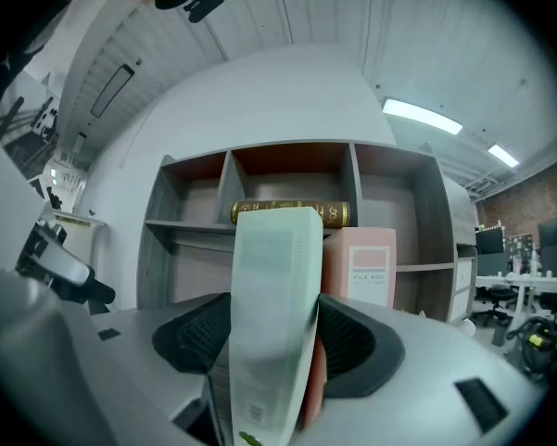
Range to the spot at 200,135?
Answer:
Around 603 millimeters.
Range to the spot at 335,194?
Answer:
Around 401 millimeters.
Range to the spot at 338,261?
Answer:
Around 132 millimeters.
Range to the spot at 365,232?
Answer:
Around 127 millimeters.
Range to the spot at 348,140?
Answer:
Around 287 millimeters.
